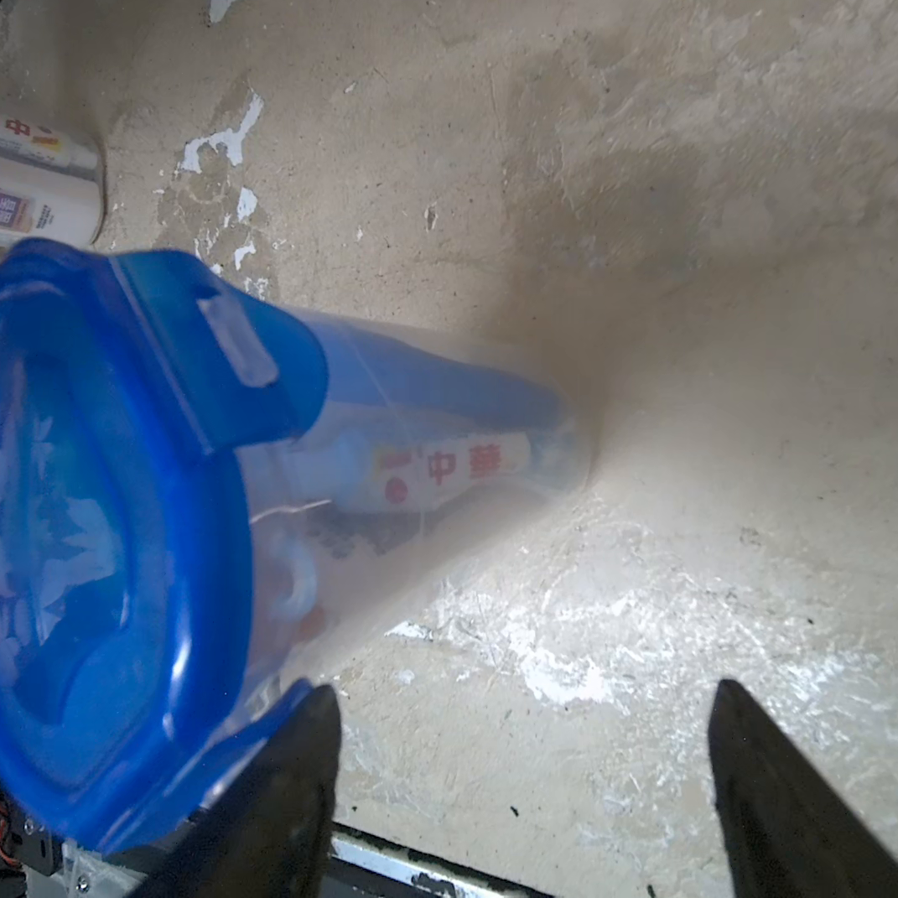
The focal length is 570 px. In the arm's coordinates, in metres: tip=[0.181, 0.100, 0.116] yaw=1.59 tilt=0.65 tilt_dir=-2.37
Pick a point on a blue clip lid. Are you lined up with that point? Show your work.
Blue clip lid: pixel (124, 368)
Going straight down, the gripper lands at: (671, 551)
Offset right in the picture ≈ -0.036 m
Offset up in the picture ≈ 0.053 m
Picture right, in the arm's axes = (cos(yaw), sin(yaw)) = (cos(1.59), sin(1.59)) = (-0.019, 1.000)
Picture up, in the arm's axes = (-sin(yaw), cos(yaw)) = (-1.000, -0.019)
Move = offset right × picture right + offset up × picture up = -0.036 × (-0.019, 1.000) + 0.053 × (-1.000, -0.019) = (-0.052, -0.037) m
New position = tip + move = (0.181, 0.100) + (-0.052, -0.037) = (0.129, 0.063) m
Distance to move = √((-0.052)² + (-0.037)²) = 0.064 m
Lined up (within 0.02 m)? 0.064 ≥ 0.02, so no
